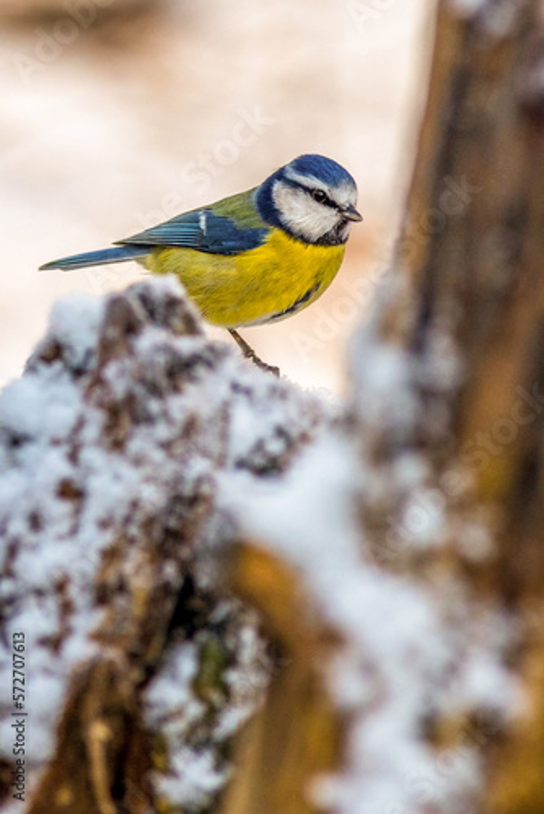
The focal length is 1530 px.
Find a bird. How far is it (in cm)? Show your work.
Pixel: (251, 248)
Endpoints: (39, 267), (362, 218)
Size in the image = sqrt((362 - 39)^2 + (267 - 218)^2) = 327 px
Real size: about 10.9 cm
Depth = focal length * real size / size in the image = 1530 * 10.9 / 327 = 51.0 cm
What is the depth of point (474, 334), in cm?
27.9
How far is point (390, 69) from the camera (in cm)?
68.7
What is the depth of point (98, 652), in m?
0.310
